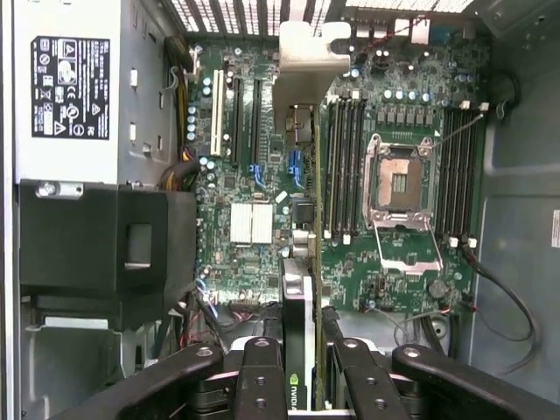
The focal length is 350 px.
When the motherboard @ (x=255, y=223) and the gpu @ (x=297, y=328) are compared by camera distance, the farther is the motherboard.
The Euclidean distance from the gpu @ (x=297, y=328) to the open processor socket @ (x=407, y=179) measures 11.3 inches.
Point (x=266, y=214) lies at a distance from the motherboard @ (x=255, y=223) of about 0.6 inches.
The z-distance from the camera to the open processor socket @ (x=407, y=179) is 14.6 inches.
